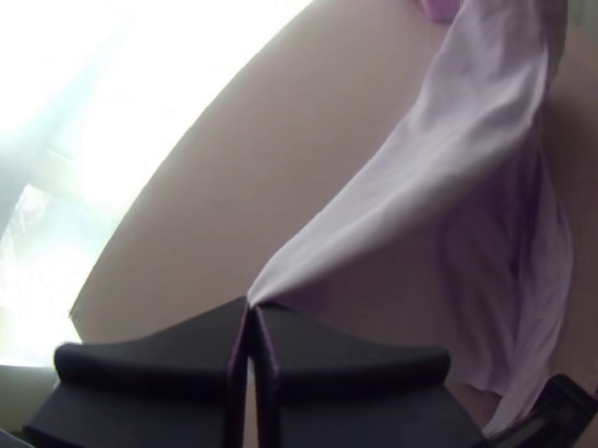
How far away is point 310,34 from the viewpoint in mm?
445

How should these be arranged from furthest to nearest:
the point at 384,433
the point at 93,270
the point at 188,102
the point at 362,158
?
the point at 188,102 → the point at 93,270 → the point at 362,158 → the point at 384,433

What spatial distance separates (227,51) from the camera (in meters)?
0.522

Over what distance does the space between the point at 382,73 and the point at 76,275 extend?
764 mm

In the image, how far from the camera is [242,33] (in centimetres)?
51.6

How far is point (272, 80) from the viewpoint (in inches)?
16.91

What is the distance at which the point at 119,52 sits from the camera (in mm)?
395

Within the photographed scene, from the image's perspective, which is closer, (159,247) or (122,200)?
(159,247)

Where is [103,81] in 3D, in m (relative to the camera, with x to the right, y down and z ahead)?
(-0.356, -0.279, 0.400)

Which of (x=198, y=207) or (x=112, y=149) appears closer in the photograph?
(x=198, y=207)

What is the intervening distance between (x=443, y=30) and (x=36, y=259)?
0.935 m

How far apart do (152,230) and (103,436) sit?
0.427 m

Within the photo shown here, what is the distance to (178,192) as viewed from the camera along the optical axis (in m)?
0.410

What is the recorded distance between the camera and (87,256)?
1.760 ft

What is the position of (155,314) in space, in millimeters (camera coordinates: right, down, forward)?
(-198, 129, 354)

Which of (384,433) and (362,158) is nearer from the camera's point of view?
(384,433)

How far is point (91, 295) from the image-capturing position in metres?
0.403

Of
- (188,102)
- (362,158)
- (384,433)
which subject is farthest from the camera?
(188,102)

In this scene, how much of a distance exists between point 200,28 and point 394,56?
1.347ft

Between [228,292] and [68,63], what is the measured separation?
49.2 cm

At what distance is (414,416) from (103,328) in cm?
50.1

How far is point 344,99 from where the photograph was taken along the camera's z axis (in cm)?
37.8

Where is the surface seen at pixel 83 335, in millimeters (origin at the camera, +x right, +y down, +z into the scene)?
(-383, 208, 384)
